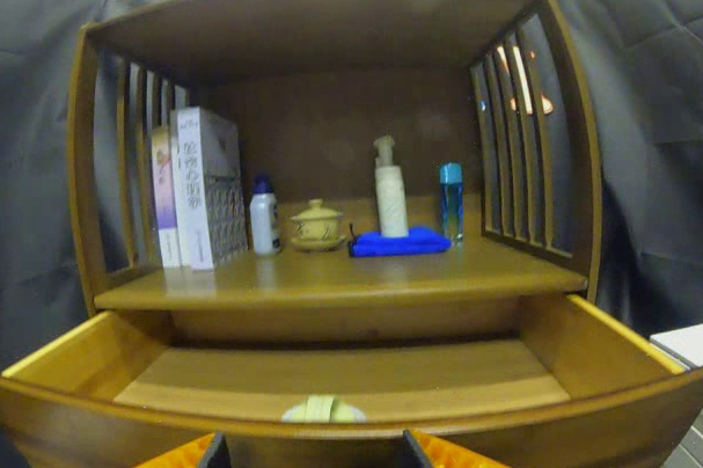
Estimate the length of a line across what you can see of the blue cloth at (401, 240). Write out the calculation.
Real size ~ 13.2 cm
Endpoints: (353, 242), (447, 239)
Size in pixels = sqrt((447 - 353)**2 + (242 - 239)**2) = 94 px
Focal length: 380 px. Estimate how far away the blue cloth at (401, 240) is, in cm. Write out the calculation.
Depth = focal length * real size / size in pixels = 380 * 13.2 / 94 = 53.4 cm
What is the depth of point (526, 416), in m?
0.14
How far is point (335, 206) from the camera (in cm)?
66.6
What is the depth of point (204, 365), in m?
0.44
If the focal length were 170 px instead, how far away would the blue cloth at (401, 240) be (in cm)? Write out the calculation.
Depth = focal length * real size / size in pixels = 170 * 13.2 / 94 = 23.9 cm
